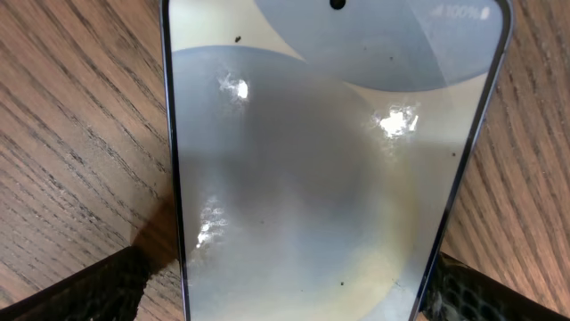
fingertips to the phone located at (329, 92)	5.7 centimeters.
